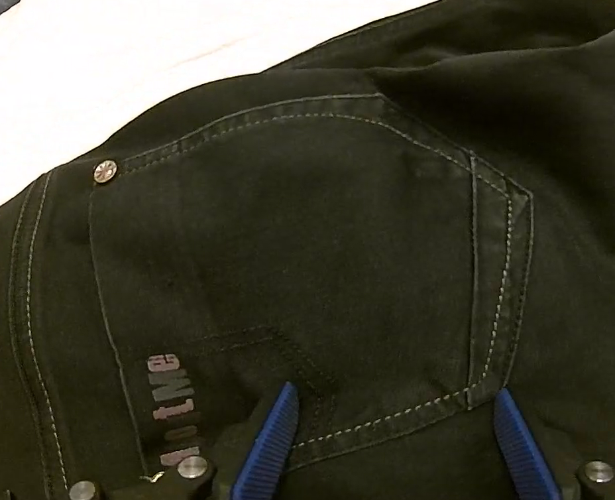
The spot at pixel [374, 382] is at a depth of thirteen centimetres.
The spot at pixel [178, 156] is at a depth of twenty centimetres.
The spot at pixel [433, 132] is at a depth of seventeen centimetres.
The spot at pixel [64, 363] is at a depth of seventeen centimetres.
The spot at pixel [594, 171] is at a depth of fourteen centimetres.
The spot at pixel [393, 22] is at a depth of twenty-two centimetres.
The spot at pixel [592, 258] is at a depth of thirteen centimetres.
The distance of the spot at pixel [393, 22] from the spot at pixel [374, 382] is about twenty centimetres.
